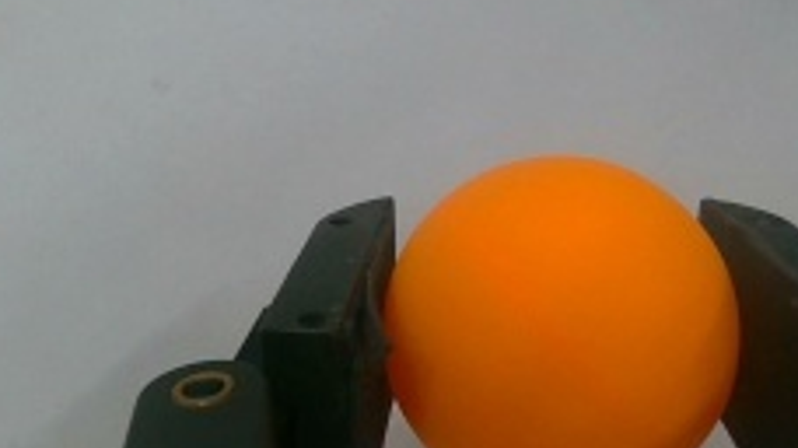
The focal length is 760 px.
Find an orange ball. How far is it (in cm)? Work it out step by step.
Position in the image: (558, 295)
Opposite edges: (390, 334), (736, 334)
Span in the image = 736 - 390 = 346 px
True span ≈ 4.0 cm
Distance = focal length * true span / span in the image = 760 * 4.0 / 346 = 8.8 cm
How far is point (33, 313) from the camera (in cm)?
13.8
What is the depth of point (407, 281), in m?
0.09
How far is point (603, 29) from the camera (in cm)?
19.5
